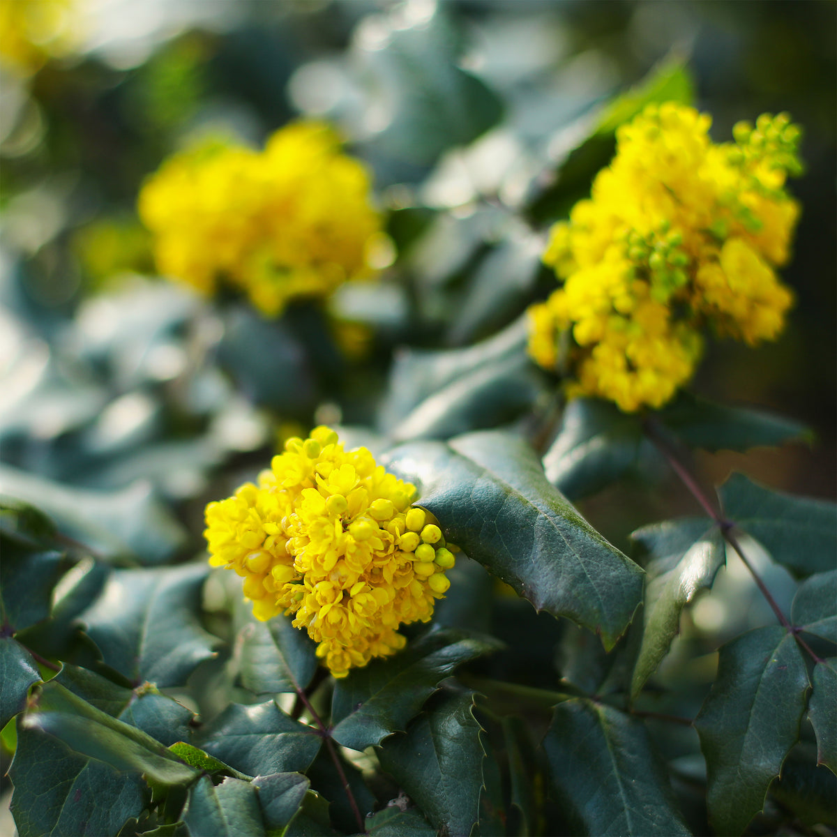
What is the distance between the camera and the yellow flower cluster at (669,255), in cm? About 23.1 centimetres
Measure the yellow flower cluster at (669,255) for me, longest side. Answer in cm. About 7.7 centimetres
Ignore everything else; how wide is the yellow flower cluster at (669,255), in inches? About 2.0 inches
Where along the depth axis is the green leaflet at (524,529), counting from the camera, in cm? About 20.7 centimetres
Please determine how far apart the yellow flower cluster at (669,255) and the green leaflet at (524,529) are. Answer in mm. About 69 millimetres
